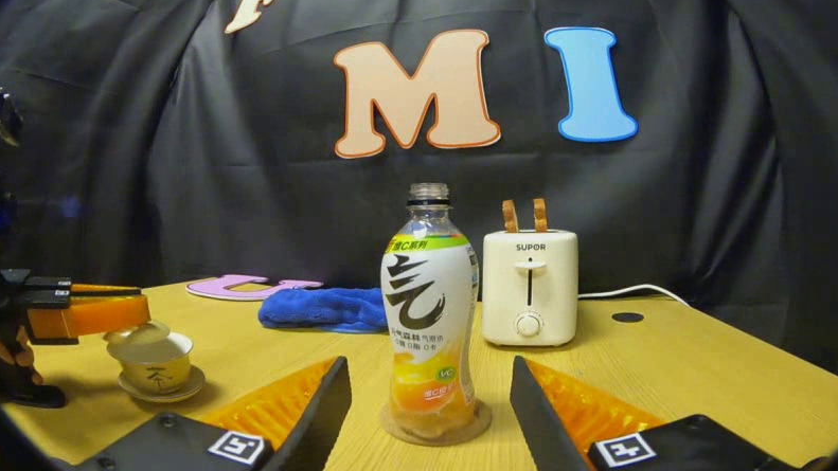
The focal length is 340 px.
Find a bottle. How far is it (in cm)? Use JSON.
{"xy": [428, 320], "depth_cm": 21.4}
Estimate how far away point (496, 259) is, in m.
0.46
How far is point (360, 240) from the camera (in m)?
0.79
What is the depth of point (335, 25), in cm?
80.5
